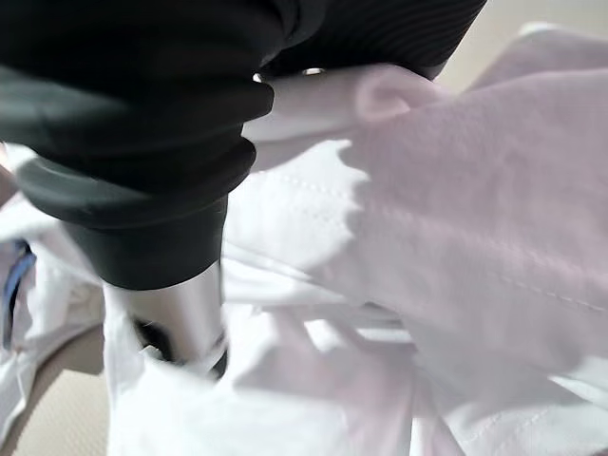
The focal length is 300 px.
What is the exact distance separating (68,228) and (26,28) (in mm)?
28

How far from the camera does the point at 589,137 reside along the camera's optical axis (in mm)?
78

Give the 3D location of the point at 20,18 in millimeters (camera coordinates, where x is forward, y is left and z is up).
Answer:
(35, 33, 27)

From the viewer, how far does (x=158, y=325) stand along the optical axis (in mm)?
64

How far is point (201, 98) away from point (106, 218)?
0.022 metres

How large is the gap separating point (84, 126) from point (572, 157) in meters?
0.109

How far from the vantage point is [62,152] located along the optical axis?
0.041 m

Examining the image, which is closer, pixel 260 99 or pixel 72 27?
pixel 72 27

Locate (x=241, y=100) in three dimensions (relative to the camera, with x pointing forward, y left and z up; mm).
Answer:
(47, 8, 22)

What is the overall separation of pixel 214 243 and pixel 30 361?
197mm

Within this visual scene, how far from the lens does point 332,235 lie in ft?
0.295

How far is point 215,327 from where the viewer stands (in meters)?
0.073

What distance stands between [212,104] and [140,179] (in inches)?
0.57

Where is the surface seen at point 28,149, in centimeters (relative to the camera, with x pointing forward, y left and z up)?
(4.7, 4.2, 1.5)

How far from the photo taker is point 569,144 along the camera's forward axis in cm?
7.9

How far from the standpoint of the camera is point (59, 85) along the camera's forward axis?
0.036 m

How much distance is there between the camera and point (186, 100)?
0.039m

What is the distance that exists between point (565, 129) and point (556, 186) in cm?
1.6

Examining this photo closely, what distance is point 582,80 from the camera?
0.258 ft
